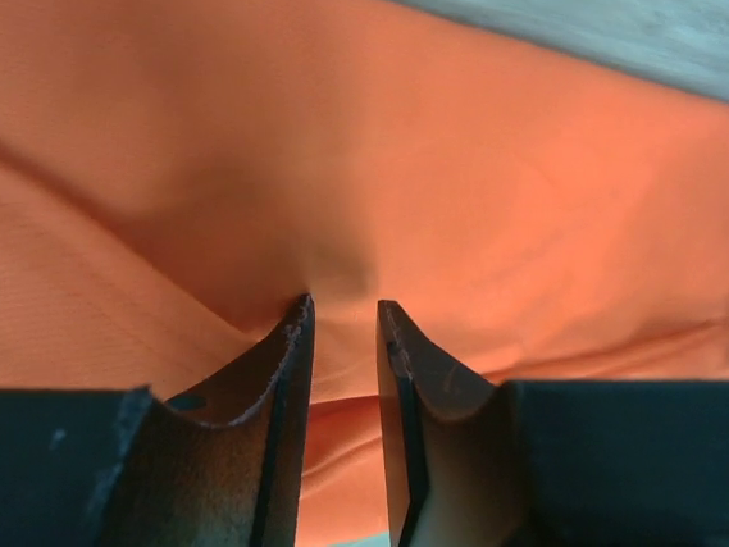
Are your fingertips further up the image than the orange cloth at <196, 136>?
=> No.
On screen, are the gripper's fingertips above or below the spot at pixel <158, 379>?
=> Above.
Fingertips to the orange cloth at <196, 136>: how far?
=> Approx. 6.6 cm.
